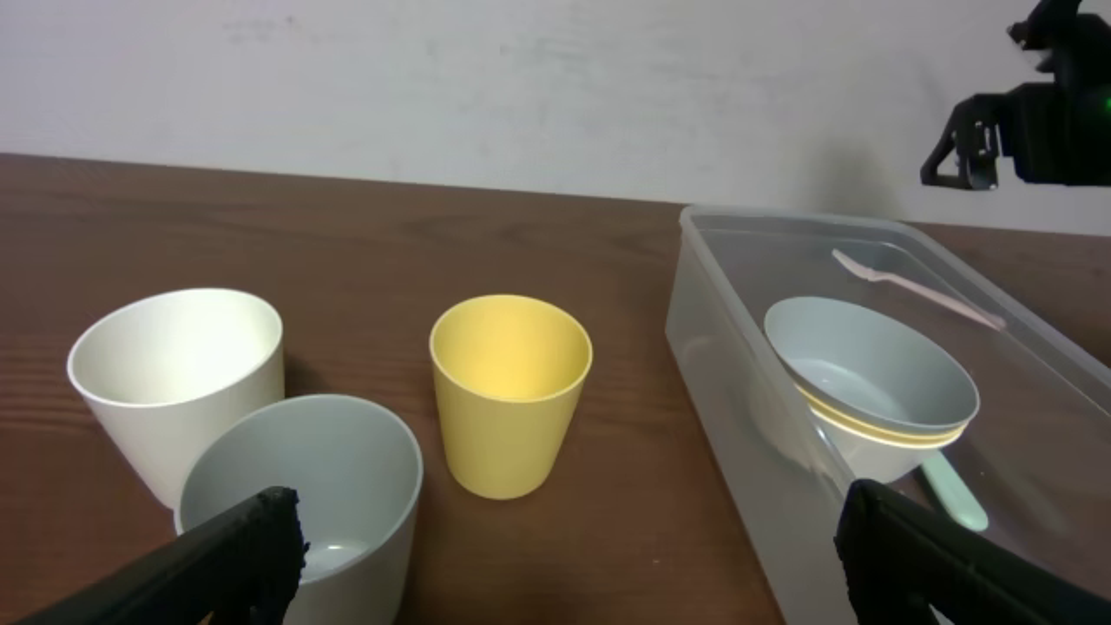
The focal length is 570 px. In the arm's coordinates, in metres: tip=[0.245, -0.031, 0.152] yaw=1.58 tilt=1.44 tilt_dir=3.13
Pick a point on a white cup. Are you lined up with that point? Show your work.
White cup: pixel (176, 361)
Where the gripper would land if lowered vertically: below the picture
Offset right in the picture ~ -0.167 m
Offset up in the picture ~ 0.147 m
Picture right, in the arm's axes = (cos(yaw), sin(yaw)) = (cos(1.58), sin(1.58)) = (-0.009, 1.000)
Picture up, in the arm's axes = (-sin(yaw), cos(yaw)) = (-1.000, -0.009)
Move = offset right * picture right + offset up * picture up = -0.167 * (-0.009, 1.000) + 0.147 * (-1.000, -0.009) = (-0.145, -0.168) m
New position = tip + move = (0.245, -0.031) + (-0.145, -0.168) = (0.100, -0.199) m
Distance to move = sqrt((-0.145)**2 + (-0.168)**2) = 0.222 m
Lined up (within 0.02 m)? 0.222 >= 0.02, so no
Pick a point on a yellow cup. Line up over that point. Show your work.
Yellow cup: pixel (511, 348)
Where the gripper would land if lowered vertically: below the picture
Offset right in the picture ~ -0.009 m
Offset up in the picture ~ 0.179 m
Picture right, in the arm's axes = (cos(yaw), sin(yaw)) = (cos(1.58), sin(1.58)) = (-0.009, 1.000)
Picture up, in the arm's axes = (-sin(yaw), cos(yaw)) = (-1.000, -0.009)
Move = offset right * picture right + offset up * picture up = -0.009 * (-0.009, 1.000) + 0.179 * (-1.000, -0.009) = (-0.179, -0.011) m
New position = tip + move = (0.245, -0.031) + (-0.179, -0.011) = (0.066, -0.042) m
Distance to move = sqrt((-0.179)**2 + (-0.011)**2) = 0.179 m
Lined up to begin with (within 0.02 m)? 0.179 >= 0.02, so no
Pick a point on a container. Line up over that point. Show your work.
Container: pixel (1028, 457)
Where the gripper would land if lowered vertically: below the picture
Offset right in the picture ~ 0.281 m
Offset up in the picture ~ 0.152 m
Picture right, in the arm's axes = (cos(yaw), sin(yaw)) = (cos(1.58), sin(1.58)) = (-0.009, 1.000)
Picture up, in the arm's axes = (-sin(yaw), cos(yaw)) = (-1.000, -0.009)
Move = offset right * picture right + offset up * picture up = 0.281 * (-0.009, 1.000) + 0.152 * (-1.000, -0.009) = (-0.155, 0.280) m
New position = tip + move = (0.245, -0.031) + (-0.155, 0.280) = (0.090, 0.249) m
Distance to move = sqrt((-0.155)**2 + 0.280**2) = 0.320 m
Lined up to begin with (within 0.02 m)? 0.320 >= 0.02, so no
